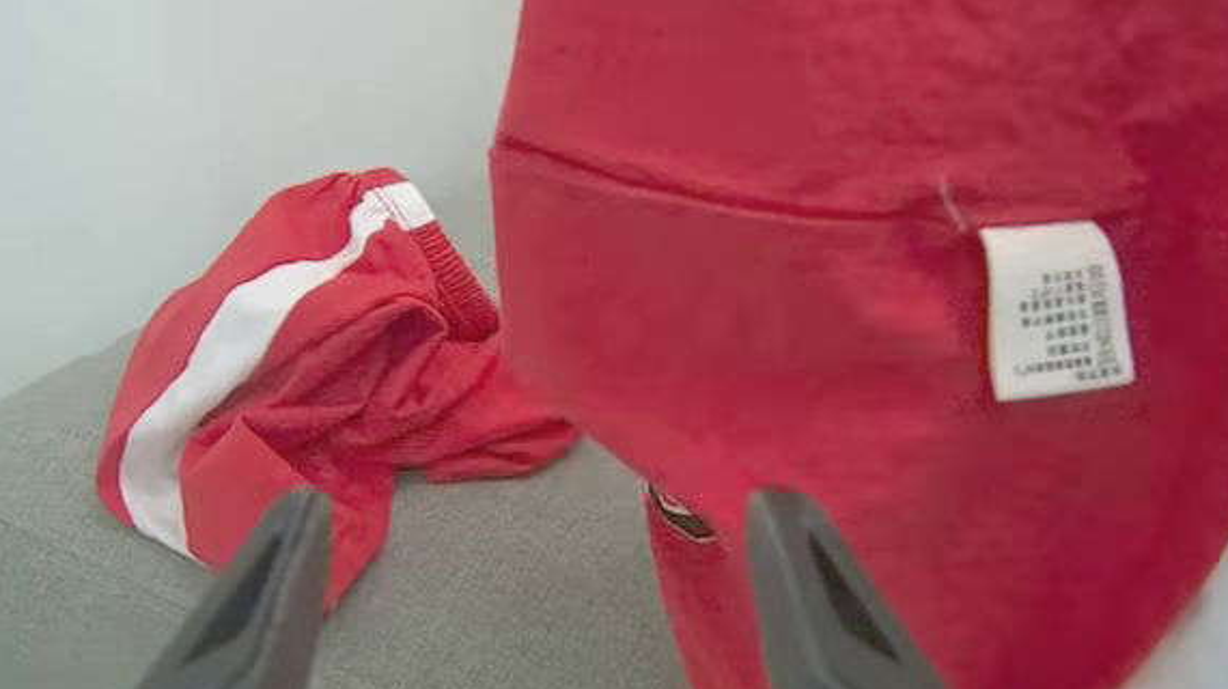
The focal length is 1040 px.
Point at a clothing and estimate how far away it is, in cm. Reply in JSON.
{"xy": [315, 380], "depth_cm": 40.0}
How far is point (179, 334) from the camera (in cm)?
43.0
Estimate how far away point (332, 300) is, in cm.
39.4
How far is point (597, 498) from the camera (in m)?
0.432
